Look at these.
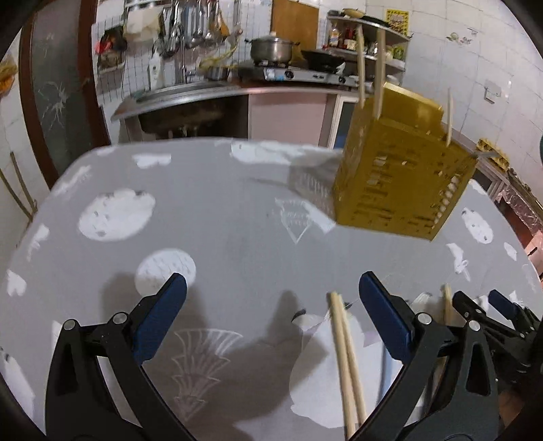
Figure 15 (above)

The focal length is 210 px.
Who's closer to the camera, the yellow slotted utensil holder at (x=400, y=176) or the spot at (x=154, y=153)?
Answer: yellow slotted utensil holder at (x=400, y=176)
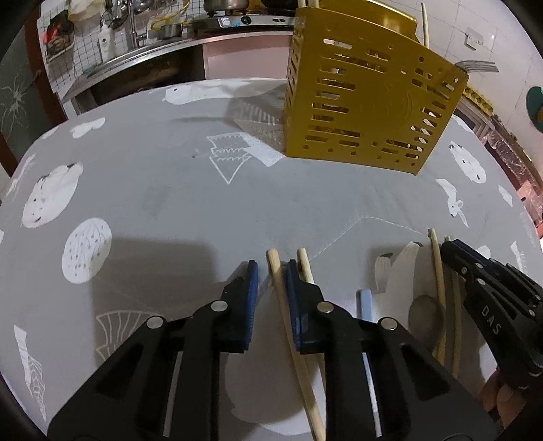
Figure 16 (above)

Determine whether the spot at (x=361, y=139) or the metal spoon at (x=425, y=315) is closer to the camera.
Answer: metal spoon at (x=425, y=315)
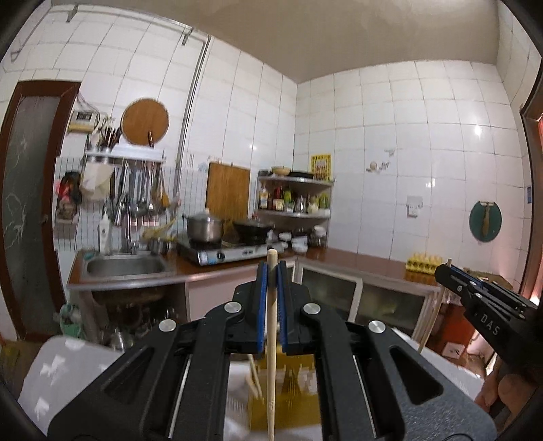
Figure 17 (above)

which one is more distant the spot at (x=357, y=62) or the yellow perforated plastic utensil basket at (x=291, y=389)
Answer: spot at (x=357, y=62)
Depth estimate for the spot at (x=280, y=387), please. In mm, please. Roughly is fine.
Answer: 292
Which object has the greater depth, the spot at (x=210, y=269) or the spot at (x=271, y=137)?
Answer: spot at (x=271, y=137)
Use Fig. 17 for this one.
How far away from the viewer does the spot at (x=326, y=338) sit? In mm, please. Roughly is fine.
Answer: 60
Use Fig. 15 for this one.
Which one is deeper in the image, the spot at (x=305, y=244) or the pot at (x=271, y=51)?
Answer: pot at (x=271, y=51)
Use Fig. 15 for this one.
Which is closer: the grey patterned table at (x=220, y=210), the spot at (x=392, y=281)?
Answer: spot at (x=392, y=281)
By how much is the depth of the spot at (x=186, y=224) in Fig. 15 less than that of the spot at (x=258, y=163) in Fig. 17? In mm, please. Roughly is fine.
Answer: 1806
